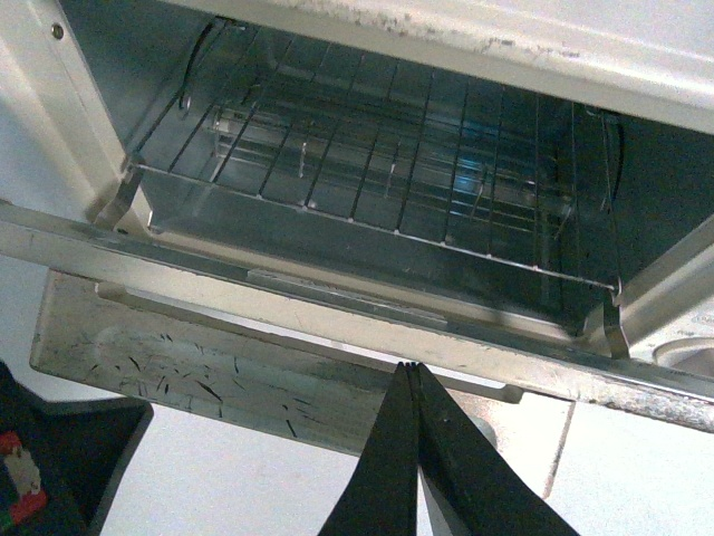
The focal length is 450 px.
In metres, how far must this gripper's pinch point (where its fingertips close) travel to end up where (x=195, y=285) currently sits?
0.08

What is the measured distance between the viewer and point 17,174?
0.20 m

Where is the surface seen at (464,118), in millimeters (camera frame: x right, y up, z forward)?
(83, 120, 345)

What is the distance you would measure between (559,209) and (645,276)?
10.7 centimetres

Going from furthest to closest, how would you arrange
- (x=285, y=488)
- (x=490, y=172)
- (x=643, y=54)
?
(x=490, y=172) > (x=285, y=488) > (x=643, y=54)

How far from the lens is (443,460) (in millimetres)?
70

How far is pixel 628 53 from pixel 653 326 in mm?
141

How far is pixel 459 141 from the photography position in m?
0.34

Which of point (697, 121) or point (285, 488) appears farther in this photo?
point (285, 488)

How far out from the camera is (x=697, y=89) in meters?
0.11

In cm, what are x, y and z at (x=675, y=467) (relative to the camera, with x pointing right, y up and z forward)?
(19.8, -12.1, 27.4)

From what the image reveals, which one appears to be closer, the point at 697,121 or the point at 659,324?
the point at 697,121

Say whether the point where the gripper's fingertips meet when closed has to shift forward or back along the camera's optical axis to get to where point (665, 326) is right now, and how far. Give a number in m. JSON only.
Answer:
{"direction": "forward", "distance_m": 0.101}

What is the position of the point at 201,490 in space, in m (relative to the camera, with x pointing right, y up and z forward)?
(-0.084, -0.118, 0.238)

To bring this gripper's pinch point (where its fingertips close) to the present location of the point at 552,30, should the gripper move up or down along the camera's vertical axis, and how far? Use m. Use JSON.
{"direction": "up", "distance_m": 0.084}

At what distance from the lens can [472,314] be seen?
0.24 meters

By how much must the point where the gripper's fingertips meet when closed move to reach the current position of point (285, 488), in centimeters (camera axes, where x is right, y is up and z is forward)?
(-4.8, -9.6, 14.4)

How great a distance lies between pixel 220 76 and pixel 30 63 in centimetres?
15.2

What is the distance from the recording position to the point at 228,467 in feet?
0.81

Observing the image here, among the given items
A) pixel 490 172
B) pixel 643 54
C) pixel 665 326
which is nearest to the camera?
pixel 643 54

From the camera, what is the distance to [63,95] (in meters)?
0.16

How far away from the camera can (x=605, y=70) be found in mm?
111

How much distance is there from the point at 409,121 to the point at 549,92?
0.24 m

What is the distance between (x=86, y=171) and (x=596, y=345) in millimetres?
261

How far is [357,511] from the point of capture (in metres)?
0.06

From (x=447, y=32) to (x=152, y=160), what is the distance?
7.26 inches

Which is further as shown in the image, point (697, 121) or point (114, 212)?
point (114, 212)
